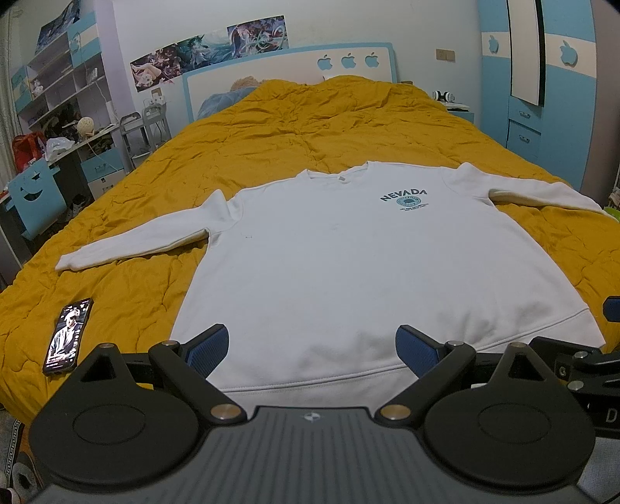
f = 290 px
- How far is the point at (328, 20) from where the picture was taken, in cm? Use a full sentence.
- Relative to the camera, the point at (328, 20) sits at a depth of 157.8cm.
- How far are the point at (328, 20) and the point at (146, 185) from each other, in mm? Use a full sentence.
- As the crow flies, the point at (328, 20) to the point at (146, 185) is 1813mm.
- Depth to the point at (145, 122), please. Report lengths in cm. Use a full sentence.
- The camera sees the point at (145, 122) at a depth of 160.7cm.
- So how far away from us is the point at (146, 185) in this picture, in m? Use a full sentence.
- From where the picture was taken, the point at (146, 185) is about 0.840m away.
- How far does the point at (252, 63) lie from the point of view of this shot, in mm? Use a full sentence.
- The depth of the point at (252, 63) is 1737mm.
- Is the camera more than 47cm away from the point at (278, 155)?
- Yes.
